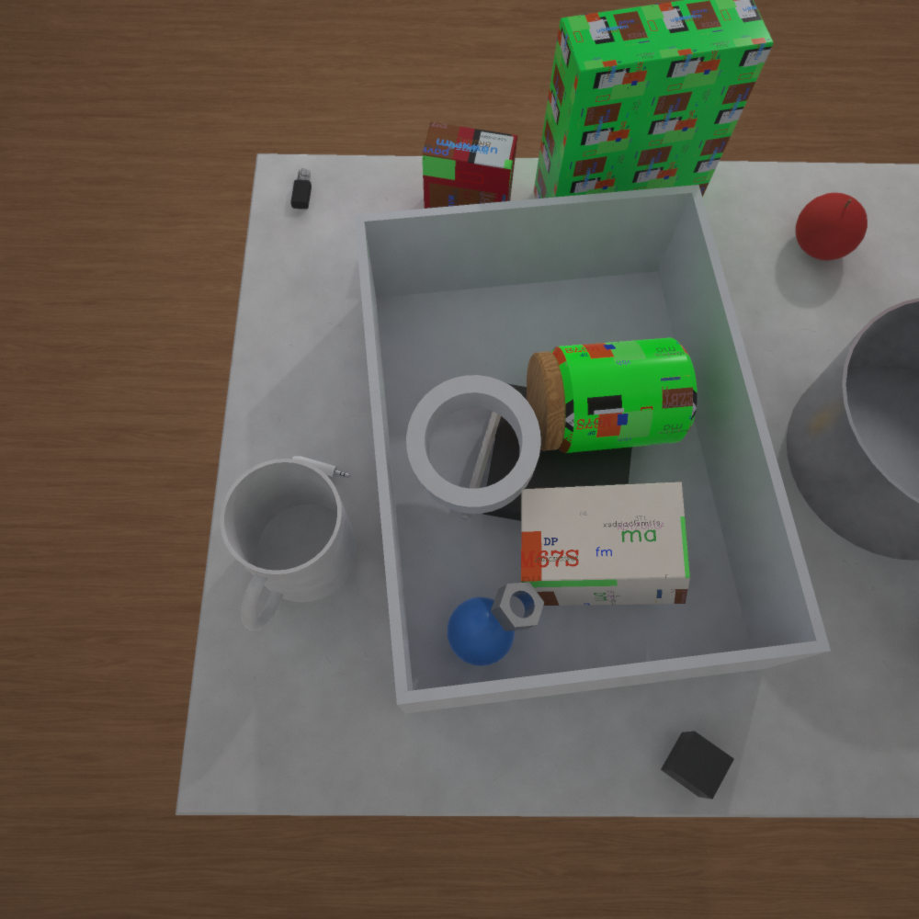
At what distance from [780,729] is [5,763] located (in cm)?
139.5

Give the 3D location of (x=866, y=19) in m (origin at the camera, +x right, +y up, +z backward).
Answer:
(1.120, 1.211, -2.129)

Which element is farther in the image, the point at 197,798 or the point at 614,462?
the point at 614,462

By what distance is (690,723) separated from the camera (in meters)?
0.629

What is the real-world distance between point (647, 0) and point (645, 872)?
2.155 metres

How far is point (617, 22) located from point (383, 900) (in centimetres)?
136.4

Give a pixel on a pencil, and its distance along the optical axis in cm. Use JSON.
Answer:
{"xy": [483, 457], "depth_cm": 66.5}

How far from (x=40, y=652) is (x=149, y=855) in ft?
1.425

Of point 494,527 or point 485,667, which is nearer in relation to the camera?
point 485,667

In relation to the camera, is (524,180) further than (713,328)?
Yes

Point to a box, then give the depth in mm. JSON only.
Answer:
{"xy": [467, 165], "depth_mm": 716}

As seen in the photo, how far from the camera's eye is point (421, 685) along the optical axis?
63.3 cm

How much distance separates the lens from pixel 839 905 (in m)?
1.361

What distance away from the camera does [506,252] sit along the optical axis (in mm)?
719

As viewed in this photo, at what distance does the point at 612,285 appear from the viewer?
0.773m

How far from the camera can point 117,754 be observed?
143.0 centimetres

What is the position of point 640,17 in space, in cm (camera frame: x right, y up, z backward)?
(14.6, 35.7, -62.4)

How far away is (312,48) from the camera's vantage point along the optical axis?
2.058m

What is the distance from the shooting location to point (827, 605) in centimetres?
66.5
